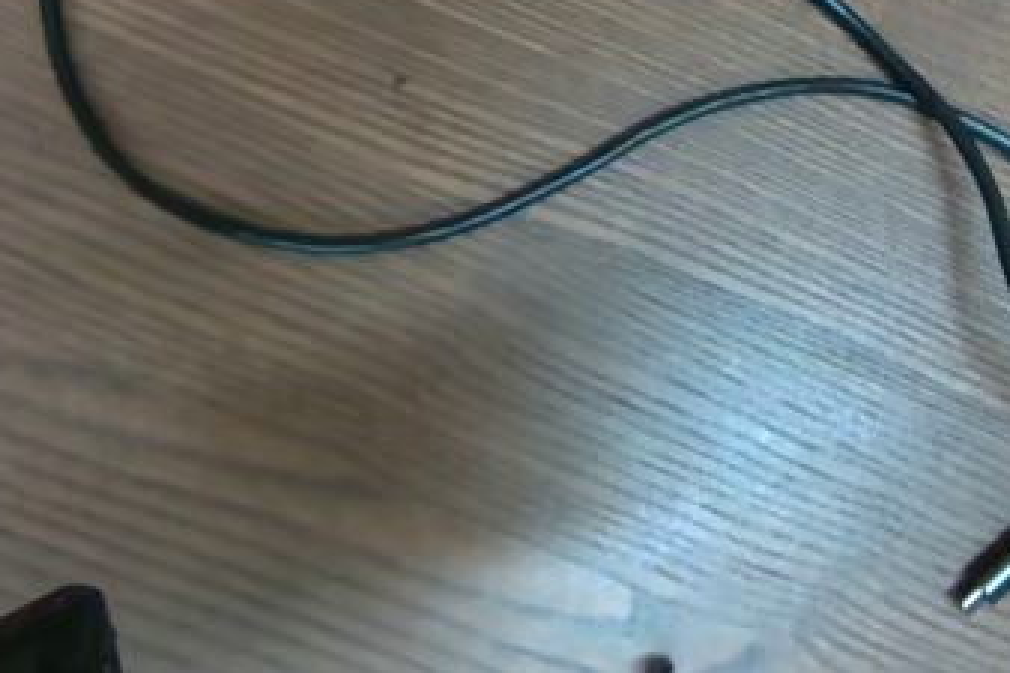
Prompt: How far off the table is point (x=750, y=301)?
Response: approx. 0.0 centimeters

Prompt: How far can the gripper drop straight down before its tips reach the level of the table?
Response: approx. 17.3 centimeters

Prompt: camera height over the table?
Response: approx. 26.9 centimeters

